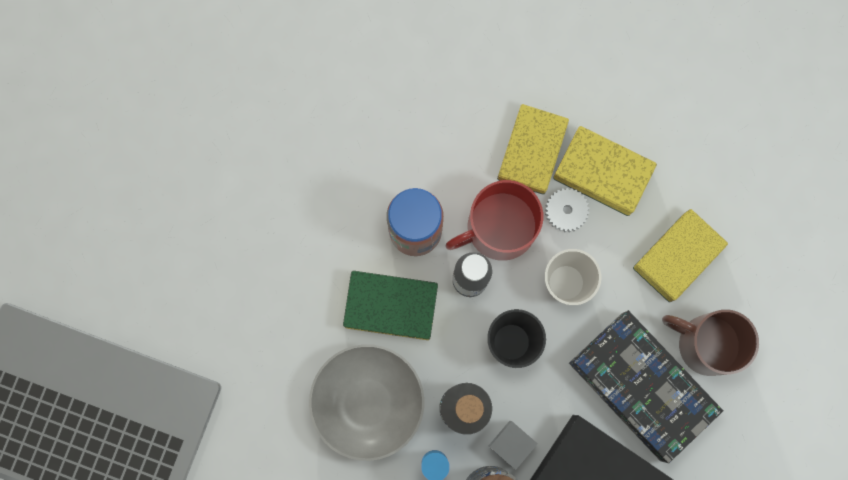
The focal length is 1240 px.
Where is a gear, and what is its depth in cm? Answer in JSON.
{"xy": [575, 207], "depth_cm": 160.1}
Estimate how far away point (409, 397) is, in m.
1.57
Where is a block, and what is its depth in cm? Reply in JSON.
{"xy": [513, 444], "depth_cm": 153.3}
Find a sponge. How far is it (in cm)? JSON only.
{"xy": [605, 171], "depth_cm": 158.4}
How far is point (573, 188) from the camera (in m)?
1.61
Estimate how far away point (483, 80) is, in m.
1.64
